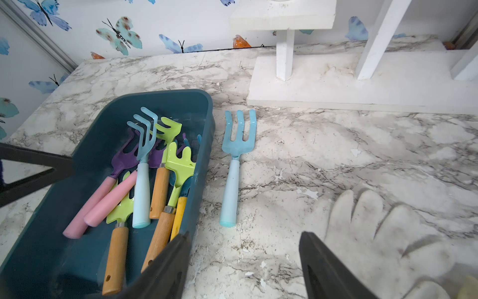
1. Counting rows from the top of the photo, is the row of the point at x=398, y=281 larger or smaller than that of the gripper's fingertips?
The row number is larger for the point at x=398, y=281.
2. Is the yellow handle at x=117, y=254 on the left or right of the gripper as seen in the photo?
Pretty sure it's left.
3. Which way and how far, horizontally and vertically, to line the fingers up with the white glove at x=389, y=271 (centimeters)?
Shift 17.6 centimeters right and 12.3 centimeters down.
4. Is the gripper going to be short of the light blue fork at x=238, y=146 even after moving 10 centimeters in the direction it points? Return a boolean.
True
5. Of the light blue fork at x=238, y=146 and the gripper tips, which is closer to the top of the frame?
The light blue fork at x=238, y=146 is closer to the top edge than the gripper tips.
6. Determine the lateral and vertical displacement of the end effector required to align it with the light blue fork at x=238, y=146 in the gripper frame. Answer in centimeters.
The gripper should go 0.6 centimeters left and 5.4 centimeters down.
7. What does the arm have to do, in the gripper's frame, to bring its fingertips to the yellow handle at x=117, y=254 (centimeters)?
In the end effector's own frame, reaching the yellow handle at x=117, y=254 takes a move of 17.9 centimeters left, 14.8 centimeters down and 8.8 centimeters forward.
